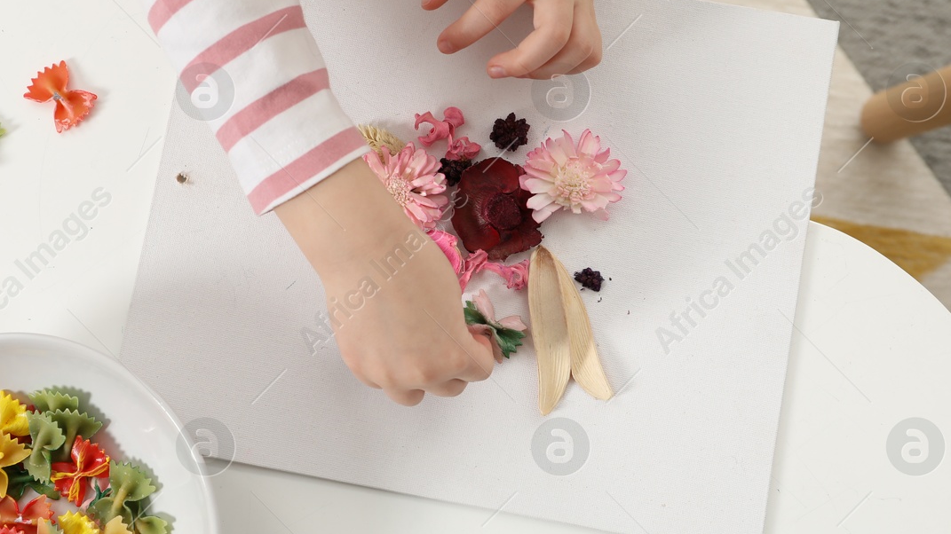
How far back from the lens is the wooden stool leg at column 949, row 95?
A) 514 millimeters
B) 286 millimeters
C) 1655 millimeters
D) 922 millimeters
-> D
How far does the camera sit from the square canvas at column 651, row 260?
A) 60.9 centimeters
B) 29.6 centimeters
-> A
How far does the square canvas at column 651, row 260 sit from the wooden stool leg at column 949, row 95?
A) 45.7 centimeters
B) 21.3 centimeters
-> A
